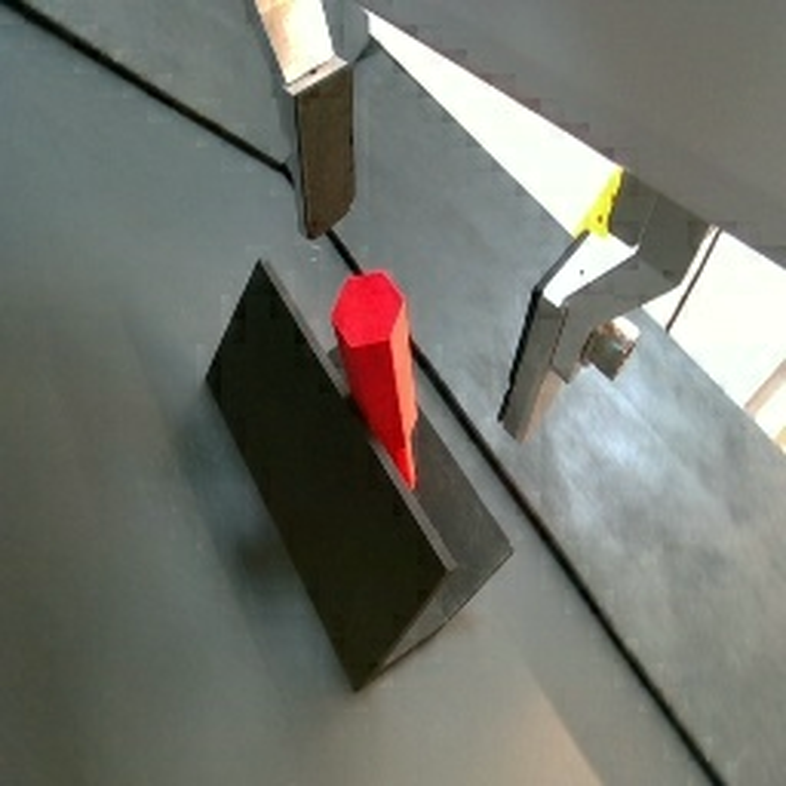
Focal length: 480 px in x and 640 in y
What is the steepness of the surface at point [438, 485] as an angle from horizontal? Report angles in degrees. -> around 51°
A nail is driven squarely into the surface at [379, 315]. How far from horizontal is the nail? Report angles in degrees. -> around 35°
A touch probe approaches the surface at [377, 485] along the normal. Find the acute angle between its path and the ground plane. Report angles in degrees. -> around 0°
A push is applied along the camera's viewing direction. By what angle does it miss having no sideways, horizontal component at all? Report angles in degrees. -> around 70°
